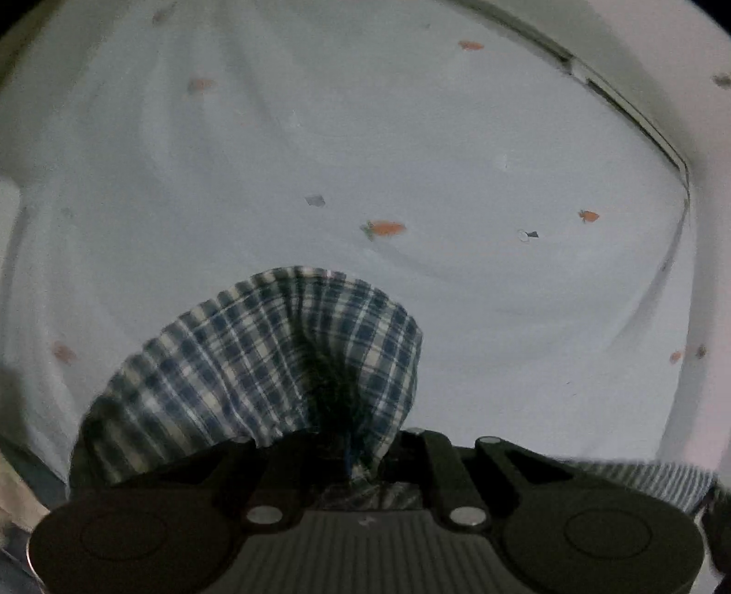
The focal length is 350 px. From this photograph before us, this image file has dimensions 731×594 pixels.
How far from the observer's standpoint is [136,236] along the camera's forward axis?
404 mm

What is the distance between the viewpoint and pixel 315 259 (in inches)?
16.43

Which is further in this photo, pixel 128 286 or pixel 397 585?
pixel 128 286

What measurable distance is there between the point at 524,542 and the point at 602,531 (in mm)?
17

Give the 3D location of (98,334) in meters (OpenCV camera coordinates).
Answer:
(-0.378, 0.043, 0.378)

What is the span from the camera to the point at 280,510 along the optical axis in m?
0.058

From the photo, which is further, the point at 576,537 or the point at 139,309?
the point at 139,309

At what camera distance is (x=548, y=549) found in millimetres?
41

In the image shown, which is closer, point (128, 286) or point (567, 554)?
point (567, 554)

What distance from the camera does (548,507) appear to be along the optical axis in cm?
5.3

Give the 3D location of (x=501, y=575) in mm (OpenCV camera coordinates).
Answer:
(23, 45, 39)

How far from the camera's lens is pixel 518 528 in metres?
0.049

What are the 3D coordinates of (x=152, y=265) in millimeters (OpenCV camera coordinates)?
(-283, -48, 399)

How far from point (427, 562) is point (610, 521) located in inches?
1.54

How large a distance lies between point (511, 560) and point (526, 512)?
0.55 inches

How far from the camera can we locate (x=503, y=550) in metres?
0.044

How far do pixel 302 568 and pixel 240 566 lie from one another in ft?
0.035

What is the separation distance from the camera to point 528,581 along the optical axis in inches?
1.41

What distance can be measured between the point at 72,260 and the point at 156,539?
55.6cm

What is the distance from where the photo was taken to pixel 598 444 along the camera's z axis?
16.20 inches

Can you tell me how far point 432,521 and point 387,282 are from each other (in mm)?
373
